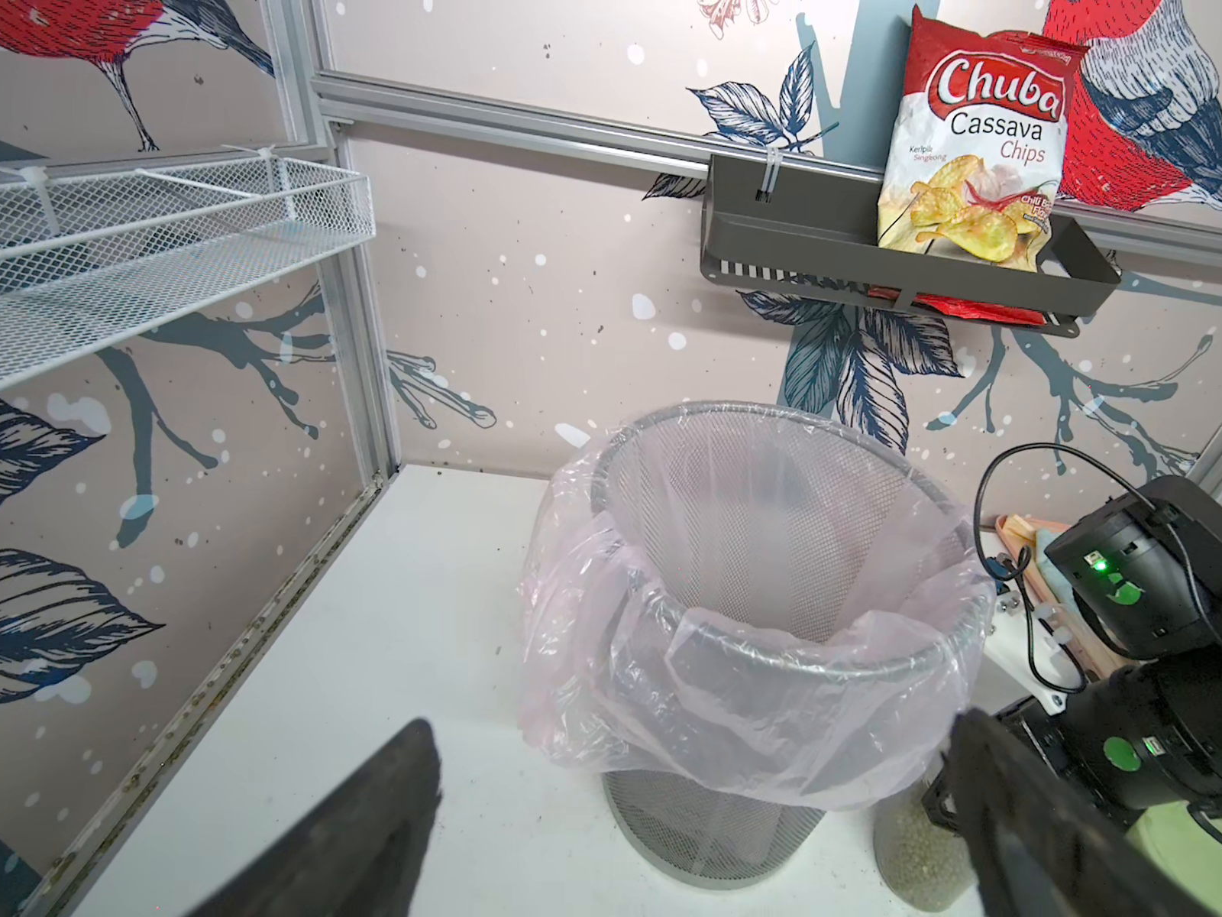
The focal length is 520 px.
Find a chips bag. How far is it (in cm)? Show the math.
Location: (975, 157)
Opposite edges: (895, 126), (1062, 158)
Apparent size = sqrt((1062 - 895)^2 + (158 - 126)^2) = 170 px
Actual size ≈ 16.1 cm
Depth = focal length * actual size / apparent size = 520 * 16.1 / 170 = 49.2 cm
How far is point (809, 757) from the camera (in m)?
0.229
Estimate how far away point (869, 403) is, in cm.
73.9
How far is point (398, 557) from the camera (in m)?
0.586
